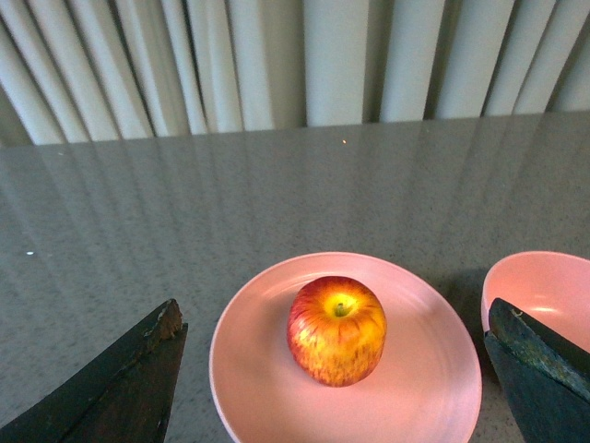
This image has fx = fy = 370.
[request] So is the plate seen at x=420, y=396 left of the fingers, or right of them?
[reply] right
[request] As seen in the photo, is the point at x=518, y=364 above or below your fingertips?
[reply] below
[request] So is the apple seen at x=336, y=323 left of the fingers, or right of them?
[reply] right
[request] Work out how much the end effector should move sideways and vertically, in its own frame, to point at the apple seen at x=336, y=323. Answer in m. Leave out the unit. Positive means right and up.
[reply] (0.019, -0.104)
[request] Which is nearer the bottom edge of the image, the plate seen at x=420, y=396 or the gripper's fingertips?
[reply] the plate seen at x=420, y=396
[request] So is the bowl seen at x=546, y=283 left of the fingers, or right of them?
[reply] right
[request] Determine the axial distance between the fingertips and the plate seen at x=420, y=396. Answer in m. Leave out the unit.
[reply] 0.089
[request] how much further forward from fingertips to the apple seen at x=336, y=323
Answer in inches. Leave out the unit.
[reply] 3.9
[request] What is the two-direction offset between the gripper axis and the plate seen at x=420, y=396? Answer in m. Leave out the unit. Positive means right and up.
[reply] (0.082, -0.167)
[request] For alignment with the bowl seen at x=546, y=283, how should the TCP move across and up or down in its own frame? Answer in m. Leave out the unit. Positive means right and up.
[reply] (0.203, -0.125)
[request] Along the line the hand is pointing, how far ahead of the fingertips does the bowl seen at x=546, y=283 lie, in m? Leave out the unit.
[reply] 0.163
